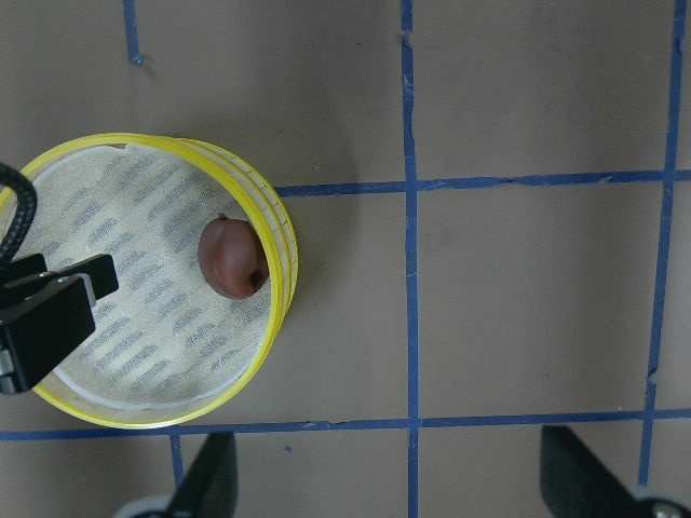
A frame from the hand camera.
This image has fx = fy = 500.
depth at the surface at (367, 119) - 45.3 cm
the surface at (357, 120) camera distance - 45.3 cm
sensor-to-surface at (455, 357) distance - 49.6 cm
depth to the surface at (546, 51) - 43.8 cm
the surface at (368, 365) depth value - 49.9 cm
distance the surface at (462, 362) to the surface at (546, 51) - 29.6 cm
